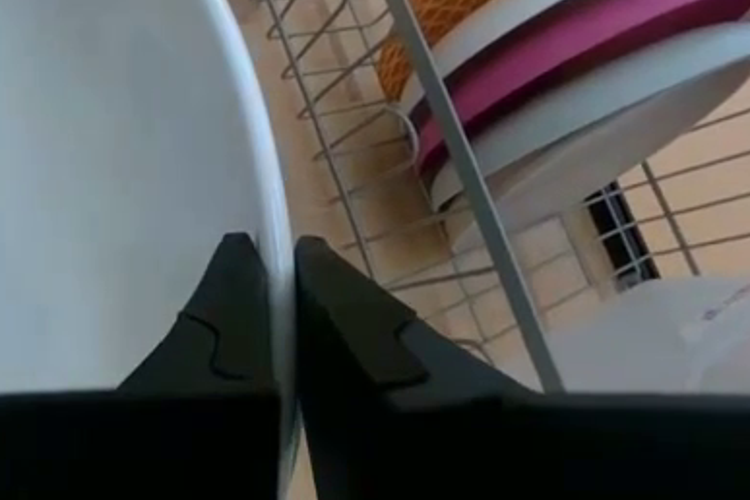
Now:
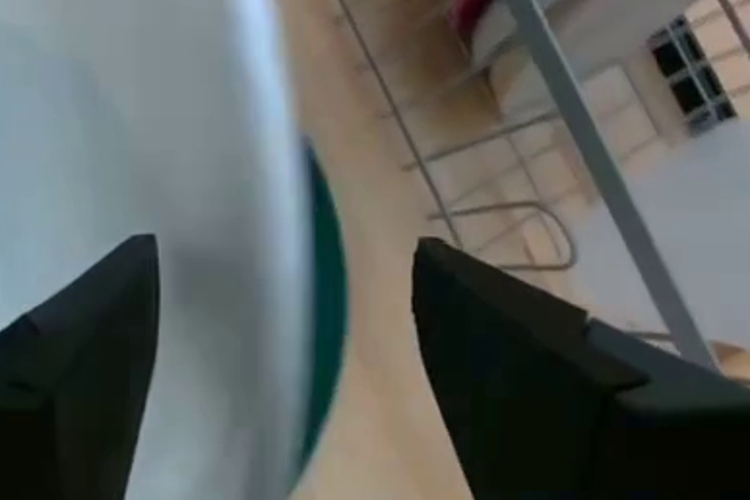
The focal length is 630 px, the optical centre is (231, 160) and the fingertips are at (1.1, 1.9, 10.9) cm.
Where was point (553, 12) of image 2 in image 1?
[497, 178]
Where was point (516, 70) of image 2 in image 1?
[465, 224]
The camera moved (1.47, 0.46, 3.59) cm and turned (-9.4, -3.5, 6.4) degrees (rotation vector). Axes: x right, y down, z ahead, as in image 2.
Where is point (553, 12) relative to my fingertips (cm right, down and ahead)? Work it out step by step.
In image 1: (497, 178)
Lens distortion: small, but the shift is too small to rely on once the turn is undone
Depth ≈ 24.8 cm
Right of the camera = (x − centre x) × depth ÷ focal length = (553 − 231) × 24.8 ÷ 630 = 12.7 cm
Down from the camera = (y − centre y) × depth ÷ focal length = (12 − 160) × 24.8 ÷ 630 = -5.8 cm
Offset = (right, down, depth) − fingertips = (12.7, -5.8, 24.8) − (1.1, 1.9, 10.9) = (11.6, -7.7, 13.9) cm
Between the fingers? no
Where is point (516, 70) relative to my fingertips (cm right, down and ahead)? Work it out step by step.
In image 1: (465, 224)
Lens distortion: small, but the shift is too small to rely on once the turn is undone
Depth ≈ 28.1 cm
Right of the camera = (x − centre x) × depth ÷ focal length = (516 − 231) × 28.1 ÷ 630 = 12.7 cm
Down from the camera = (y − centre y) × depth ÷ focal length = (70 − 160) × 28.1 ÷ 630 = -4.0 cm
Offset = (right, down, depth) − fingertips = (12.7, -4.0, 28.1) − (1.1, 1.9, 10.9) = (11.6, -5.9, 17.2) cm
Between the fingers? no
